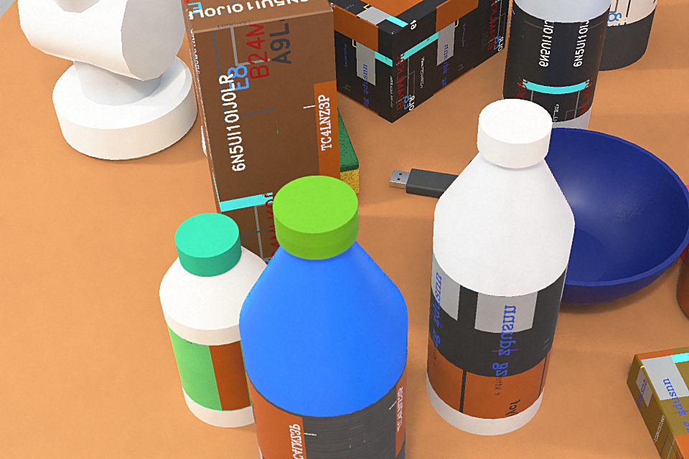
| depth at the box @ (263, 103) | 18 in |
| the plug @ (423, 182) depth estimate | 25 in |
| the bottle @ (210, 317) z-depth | 18 in |
